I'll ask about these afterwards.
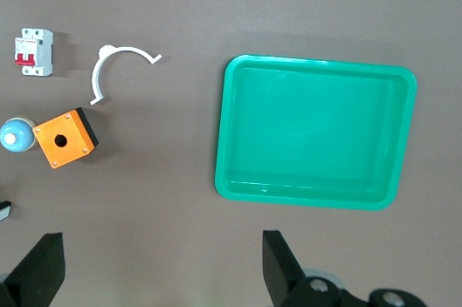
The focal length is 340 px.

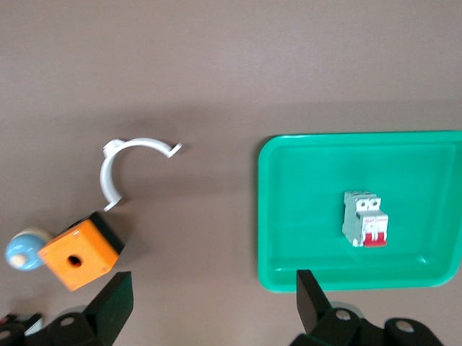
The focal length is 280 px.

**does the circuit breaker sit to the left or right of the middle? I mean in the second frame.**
right

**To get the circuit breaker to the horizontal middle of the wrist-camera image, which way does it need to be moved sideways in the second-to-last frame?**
right

